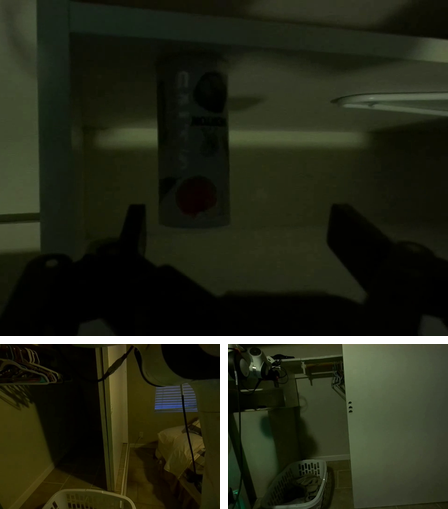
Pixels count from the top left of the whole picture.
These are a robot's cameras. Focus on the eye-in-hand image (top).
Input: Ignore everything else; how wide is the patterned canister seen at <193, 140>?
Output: 38 millimeters
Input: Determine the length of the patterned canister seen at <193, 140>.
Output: 89 millimeters
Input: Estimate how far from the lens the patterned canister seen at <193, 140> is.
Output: 176 millimeters
